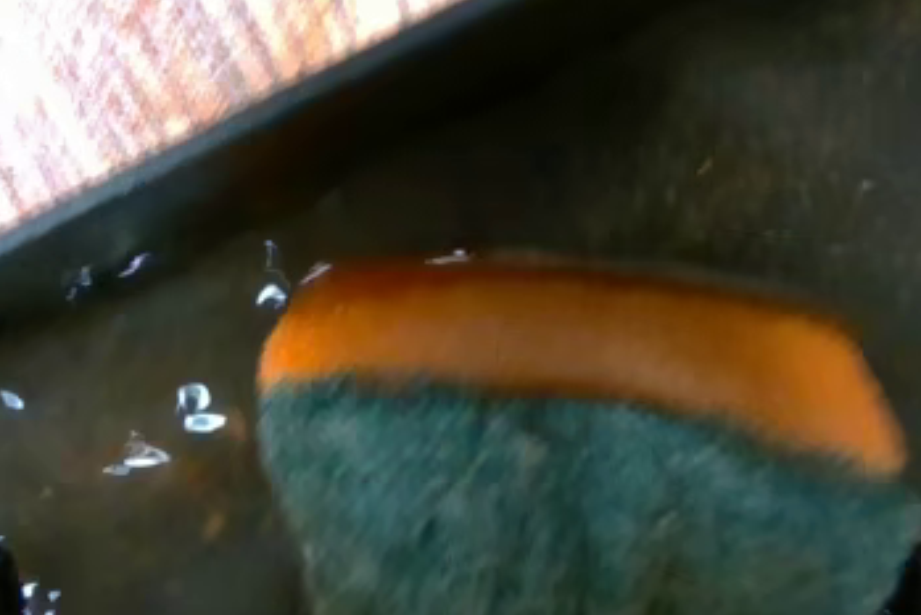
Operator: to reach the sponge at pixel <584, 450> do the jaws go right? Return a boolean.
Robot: true
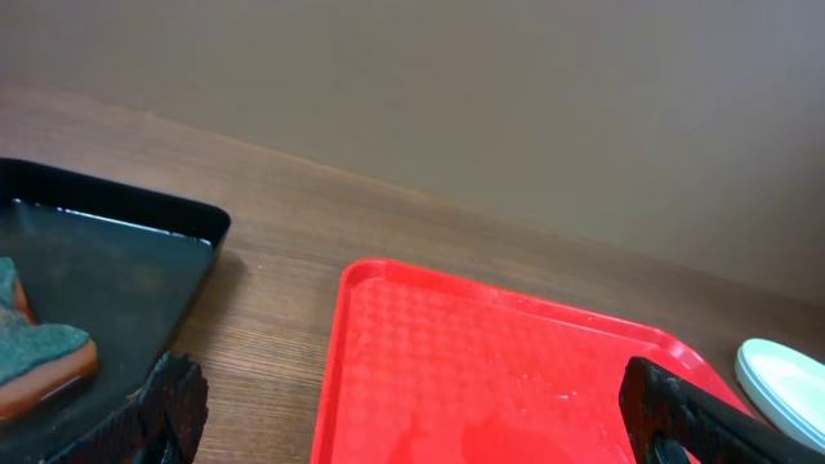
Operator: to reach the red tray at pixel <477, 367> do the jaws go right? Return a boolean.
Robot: true
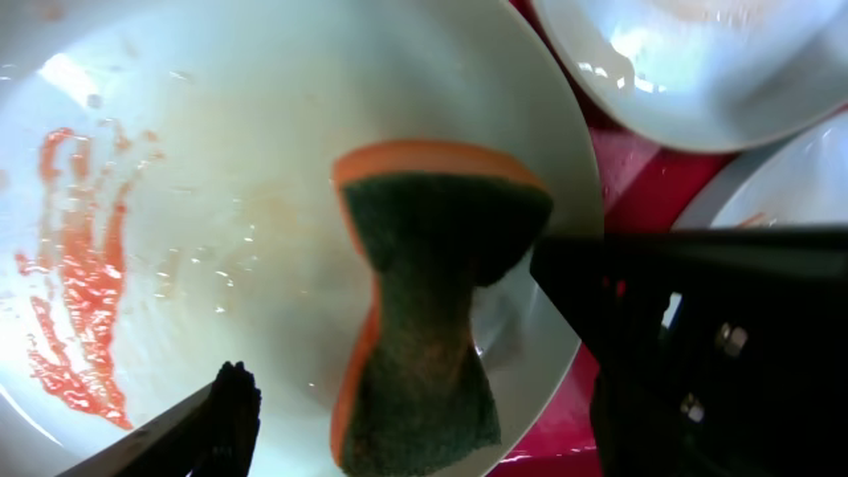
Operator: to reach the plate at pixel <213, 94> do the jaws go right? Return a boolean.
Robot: false
